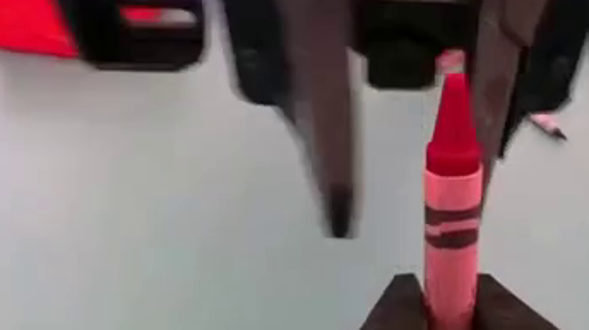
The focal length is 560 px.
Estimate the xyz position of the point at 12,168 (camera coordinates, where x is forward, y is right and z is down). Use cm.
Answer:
(35.3, -16.0, 0.3)

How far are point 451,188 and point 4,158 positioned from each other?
341 millimetres

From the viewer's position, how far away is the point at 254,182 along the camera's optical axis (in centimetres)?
34.0

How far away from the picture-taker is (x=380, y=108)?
40.9 centimetres

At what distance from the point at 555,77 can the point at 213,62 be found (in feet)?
1.168

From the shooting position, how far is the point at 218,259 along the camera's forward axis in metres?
0.289

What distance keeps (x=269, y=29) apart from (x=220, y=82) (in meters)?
0.307

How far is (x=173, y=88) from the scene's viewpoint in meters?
0.431

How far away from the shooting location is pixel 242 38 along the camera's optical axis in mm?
142

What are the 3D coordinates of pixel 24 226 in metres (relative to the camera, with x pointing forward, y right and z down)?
(0.312, -0.137, 0.033)

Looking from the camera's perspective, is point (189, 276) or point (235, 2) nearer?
point (235, 2)

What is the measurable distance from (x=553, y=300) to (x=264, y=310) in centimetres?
14.3

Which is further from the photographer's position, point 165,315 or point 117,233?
point 117,233

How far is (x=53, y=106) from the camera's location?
409 millimetres

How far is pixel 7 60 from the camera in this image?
463mm

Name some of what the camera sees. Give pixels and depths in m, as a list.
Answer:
- red crayon (442,235): 0.080 m

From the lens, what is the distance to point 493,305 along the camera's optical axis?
0.273 feet

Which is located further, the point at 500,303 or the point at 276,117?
the point at 276,117
